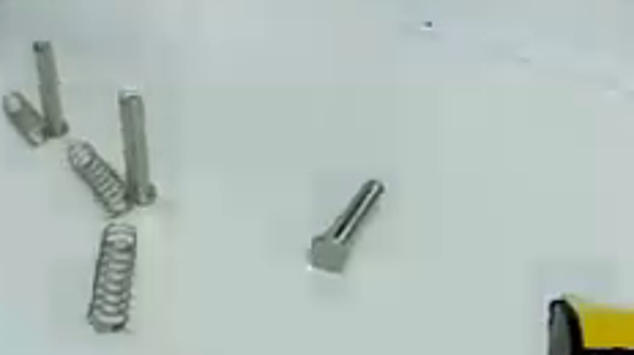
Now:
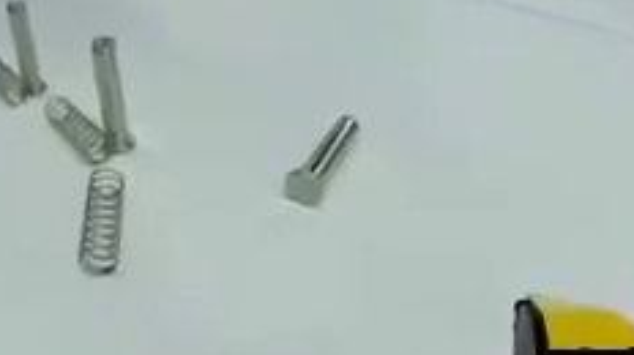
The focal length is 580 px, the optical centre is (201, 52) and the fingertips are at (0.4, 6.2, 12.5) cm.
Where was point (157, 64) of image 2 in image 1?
[180, 105]
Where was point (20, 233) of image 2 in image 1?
[33, 281]
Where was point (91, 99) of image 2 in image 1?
[115, 149]
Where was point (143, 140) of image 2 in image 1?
[164, 190]
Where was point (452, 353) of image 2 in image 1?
out of view
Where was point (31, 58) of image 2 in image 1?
[54, 100]
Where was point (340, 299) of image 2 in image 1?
out of view
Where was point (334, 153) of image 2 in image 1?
[359, 218]
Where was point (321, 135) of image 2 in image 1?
[346, 200]
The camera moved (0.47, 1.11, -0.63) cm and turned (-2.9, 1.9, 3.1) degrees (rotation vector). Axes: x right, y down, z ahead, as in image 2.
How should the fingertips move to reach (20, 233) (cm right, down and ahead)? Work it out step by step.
In image 1: (33, 281)
Lens distortion: too large to triangulate
Depth ≈ 23.5 cm
Right of the camera ≈ -7.9 cm
Down from the camera ≈ 7.9 cm
Offset = (right, down, depth) - fingertips = (-7.9, 7.9, 23.5) - (0.4, 6.2, 12.5) = (-8.3, 1.7, 11.0) cm
Between the fingers? no
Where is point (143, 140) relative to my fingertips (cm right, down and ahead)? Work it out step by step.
In image 1: (164, 190)
Lens distortion: too large to triangulate
Depth ≈ 29.6 cm
Right of the camera = (x - centre x) * depth / focal length = (143 - 201) * 29.6 / 580 = -3.0 cm
Down from the camera = (y - centre y) * depth / focal length = (140 - 52) * 29.6 / 580 = 4.5 cm
Offset = (right, down, depth) - fingertips = (-3.0, 4.5, 29.6) - (0.4, 6.2, 12.5) = (-3.4, -1.7, 17.1) cm
Between the fingers? no
